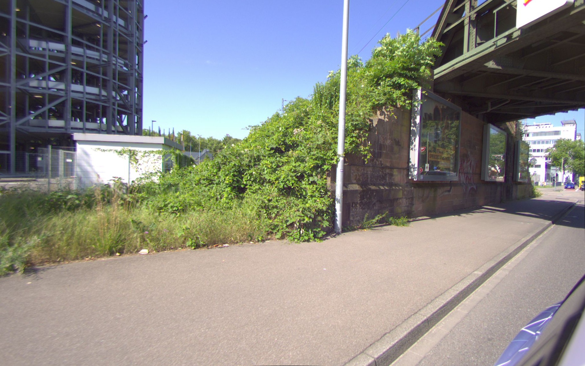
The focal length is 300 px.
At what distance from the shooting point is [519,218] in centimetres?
1065

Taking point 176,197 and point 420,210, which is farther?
point 420,210

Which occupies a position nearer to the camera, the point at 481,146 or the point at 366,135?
the point at 366,135

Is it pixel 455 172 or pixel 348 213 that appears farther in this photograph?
pixel 455 172

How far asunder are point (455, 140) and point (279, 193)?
8.12 meters

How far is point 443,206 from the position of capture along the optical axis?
11.6 m

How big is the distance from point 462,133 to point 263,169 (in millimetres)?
9720

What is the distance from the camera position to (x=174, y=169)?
11.8 m

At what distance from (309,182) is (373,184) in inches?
75.0

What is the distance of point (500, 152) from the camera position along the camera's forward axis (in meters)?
16.7

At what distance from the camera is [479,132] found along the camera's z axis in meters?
14.7

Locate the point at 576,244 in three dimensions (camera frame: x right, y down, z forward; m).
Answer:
(6.79, 1.47, 7.12)

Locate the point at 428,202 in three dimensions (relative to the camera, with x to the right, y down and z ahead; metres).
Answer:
(4.87, 0.78, 10.56)

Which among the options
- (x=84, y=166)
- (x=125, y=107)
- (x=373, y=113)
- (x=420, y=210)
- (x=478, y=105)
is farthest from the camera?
(x=125, y=107)

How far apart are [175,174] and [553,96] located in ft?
54.5

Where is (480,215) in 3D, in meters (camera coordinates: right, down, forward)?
(7.08, 1.27, 11.18)

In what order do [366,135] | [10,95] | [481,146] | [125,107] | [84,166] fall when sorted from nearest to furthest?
[366,135]
[84,166]
[481,146]
[10,95]
[125,107]

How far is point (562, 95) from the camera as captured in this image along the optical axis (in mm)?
13970

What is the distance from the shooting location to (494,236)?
722 cm

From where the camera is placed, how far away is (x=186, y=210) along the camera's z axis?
6750 mm

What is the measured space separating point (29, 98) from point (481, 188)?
42.8 m

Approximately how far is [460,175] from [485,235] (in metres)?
6.58

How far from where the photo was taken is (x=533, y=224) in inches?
380
